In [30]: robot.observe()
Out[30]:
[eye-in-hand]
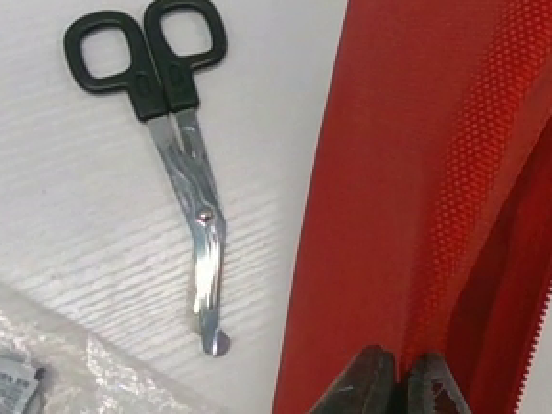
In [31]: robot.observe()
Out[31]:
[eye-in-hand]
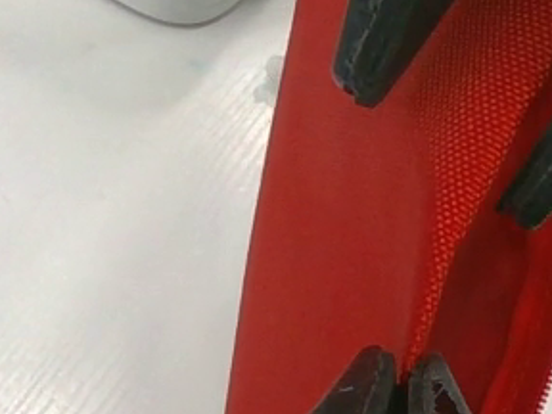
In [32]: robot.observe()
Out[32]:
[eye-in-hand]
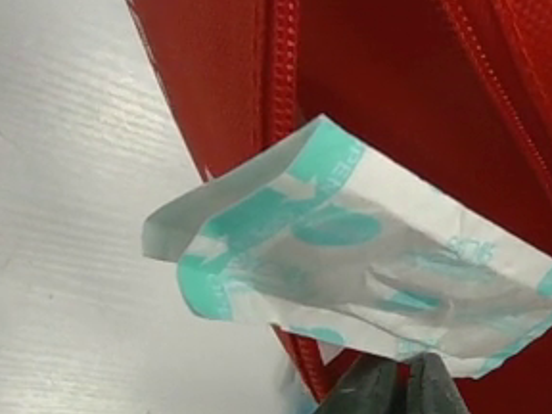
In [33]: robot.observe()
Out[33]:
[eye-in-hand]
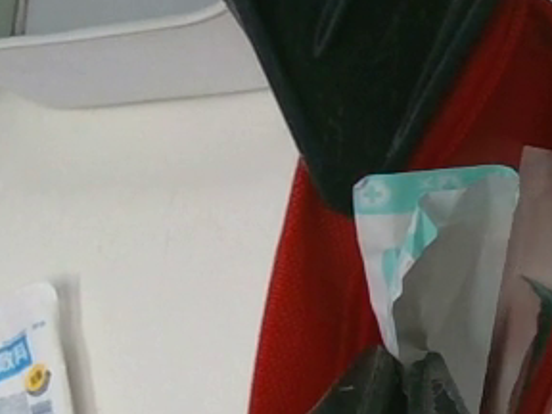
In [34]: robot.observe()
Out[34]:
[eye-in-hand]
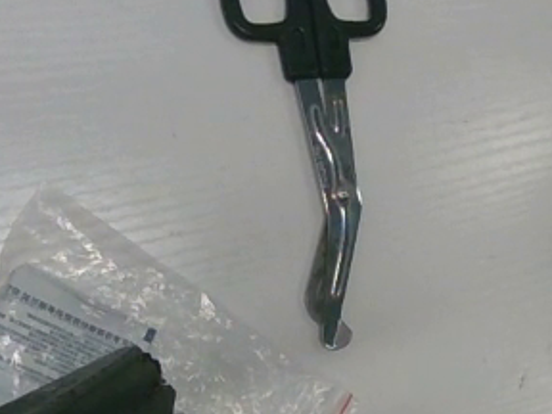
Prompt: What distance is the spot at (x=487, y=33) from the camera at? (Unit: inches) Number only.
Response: 13.3

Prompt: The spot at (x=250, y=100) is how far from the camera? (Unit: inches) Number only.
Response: 12.0

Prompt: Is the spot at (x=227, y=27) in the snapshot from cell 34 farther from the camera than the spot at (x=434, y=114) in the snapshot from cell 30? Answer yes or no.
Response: Yes

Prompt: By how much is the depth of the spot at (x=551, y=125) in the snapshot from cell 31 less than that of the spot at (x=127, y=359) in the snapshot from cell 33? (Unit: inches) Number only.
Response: 12.8

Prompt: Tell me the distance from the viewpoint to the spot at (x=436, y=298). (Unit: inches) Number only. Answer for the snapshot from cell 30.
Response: 5.1

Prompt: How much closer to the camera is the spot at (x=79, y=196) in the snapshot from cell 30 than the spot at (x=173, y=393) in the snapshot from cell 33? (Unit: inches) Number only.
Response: 3.6

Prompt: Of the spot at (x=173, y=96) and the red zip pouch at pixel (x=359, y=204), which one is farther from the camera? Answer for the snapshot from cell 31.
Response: spot at (x=173, y=96)

